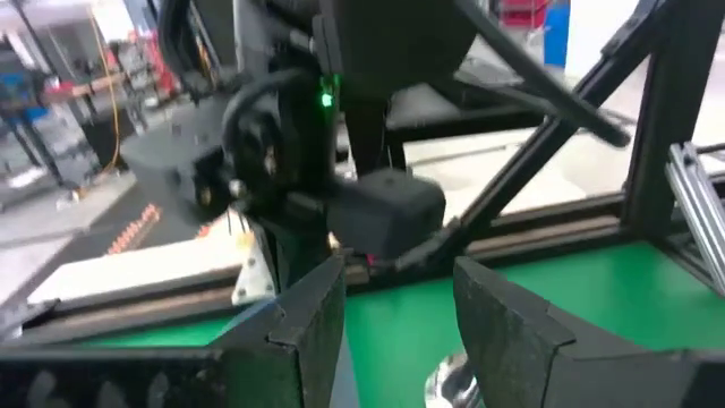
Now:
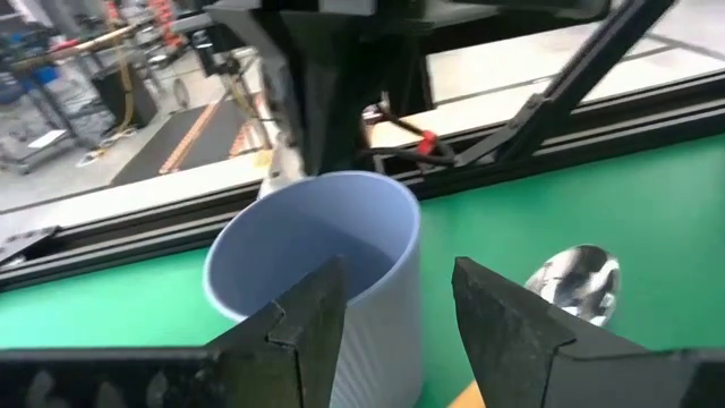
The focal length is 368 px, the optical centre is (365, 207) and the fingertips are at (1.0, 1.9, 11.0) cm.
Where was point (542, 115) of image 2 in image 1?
[461, 232]
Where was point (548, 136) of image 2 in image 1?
[472, 242]
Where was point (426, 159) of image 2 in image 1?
[371, 264]
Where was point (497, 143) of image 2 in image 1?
[426, 251]
